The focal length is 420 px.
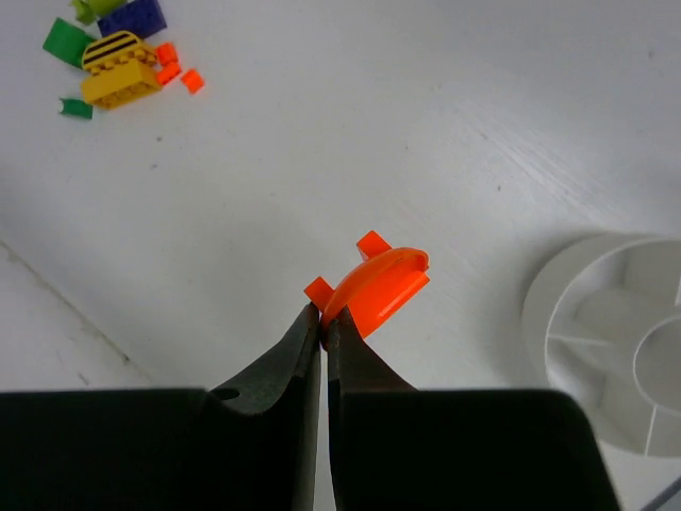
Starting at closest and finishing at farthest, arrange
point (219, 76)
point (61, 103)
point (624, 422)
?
point (624, 422)
point (219, 76)
point (61, 103)

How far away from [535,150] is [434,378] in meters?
0.220

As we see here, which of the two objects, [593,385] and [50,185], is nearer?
[593,385]

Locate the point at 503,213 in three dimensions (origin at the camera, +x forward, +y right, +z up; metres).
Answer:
(0.363, 0.140, 0.039)

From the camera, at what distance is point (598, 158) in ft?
1.131

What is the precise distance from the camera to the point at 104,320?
1.470ft

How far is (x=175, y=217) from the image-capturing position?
419mm

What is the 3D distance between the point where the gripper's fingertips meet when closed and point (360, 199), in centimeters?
24.7

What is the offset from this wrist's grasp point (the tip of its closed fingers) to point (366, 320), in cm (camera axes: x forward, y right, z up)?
(1.0, 1.4, -0.4)

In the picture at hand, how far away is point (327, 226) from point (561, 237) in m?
0.205

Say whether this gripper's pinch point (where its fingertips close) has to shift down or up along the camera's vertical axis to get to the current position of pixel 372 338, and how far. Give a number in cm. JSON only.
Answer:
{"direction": "down", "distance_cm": 5.6}

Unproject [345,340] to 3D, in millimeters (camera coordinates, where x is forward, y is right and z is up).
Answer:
(106, 1, -21)

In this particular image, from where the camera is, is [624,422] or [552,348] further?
[552,348]

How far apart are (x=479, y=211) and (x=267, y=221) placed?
19.4 centimetres

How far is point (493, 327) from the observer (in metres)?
0.376

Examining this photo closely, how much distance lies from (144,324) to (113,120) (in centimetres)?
21.0

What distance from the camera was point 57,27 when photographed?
14.68 inches

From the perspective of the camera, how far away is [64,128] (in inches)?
16.96

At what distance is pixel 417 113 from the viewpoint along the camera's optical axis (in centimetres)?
36.7

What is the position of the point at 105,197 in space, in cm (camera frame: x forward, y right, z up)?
(43.1, -24.5, 6.3)

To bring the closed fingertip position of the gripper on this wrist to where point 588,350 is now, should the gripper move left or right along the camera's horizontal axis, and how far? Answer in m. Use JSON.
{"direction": "right", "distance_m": 0.186}

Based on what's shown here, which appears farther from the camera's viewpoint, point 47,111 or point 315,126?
point 47,111

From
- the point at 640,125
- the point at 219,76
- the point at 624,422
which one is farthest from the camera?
the point at 219,76

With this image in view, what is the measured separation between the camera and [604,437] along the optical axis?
28.9cm

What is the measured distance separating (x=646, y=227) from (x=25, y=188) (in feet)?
1.984

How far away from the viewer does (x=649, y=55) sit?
1.082ft

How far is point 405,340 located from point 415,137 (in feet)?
0.601
